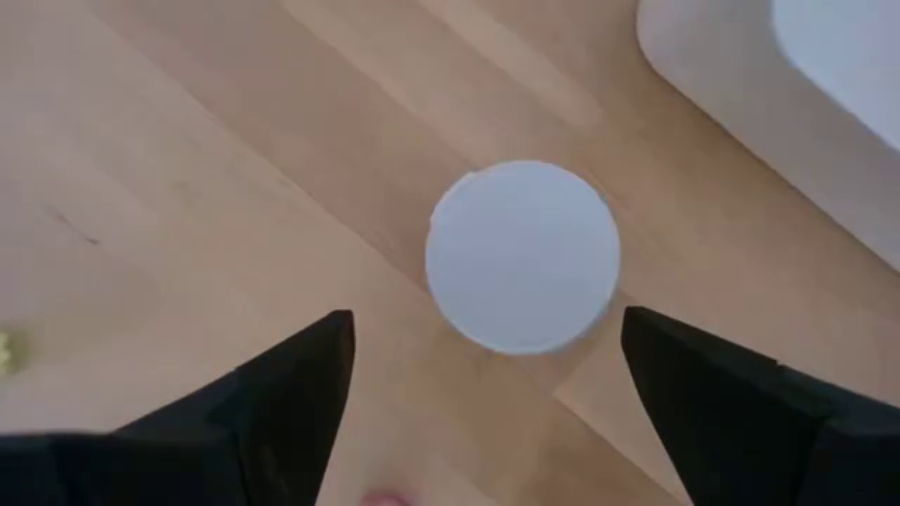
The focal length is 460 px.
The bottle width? About 1.7 inches
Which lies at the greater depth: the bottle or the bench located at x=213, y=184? The bench
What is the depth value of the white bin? About 4.6 inches
